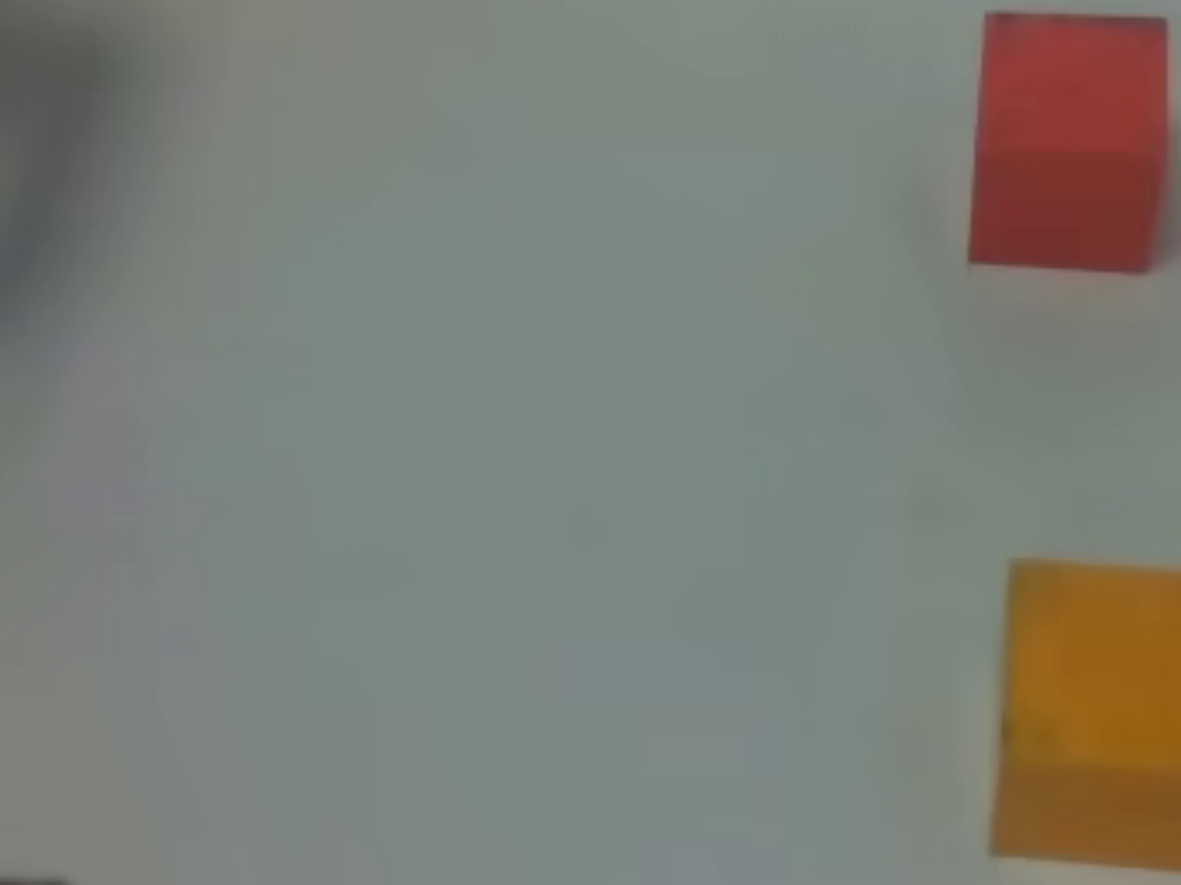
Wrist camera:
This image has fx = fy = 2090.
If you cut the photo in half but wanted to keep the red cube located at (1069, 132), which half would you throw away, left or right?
left
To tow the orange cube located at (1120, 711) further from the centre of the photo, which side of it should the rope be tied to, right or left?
right
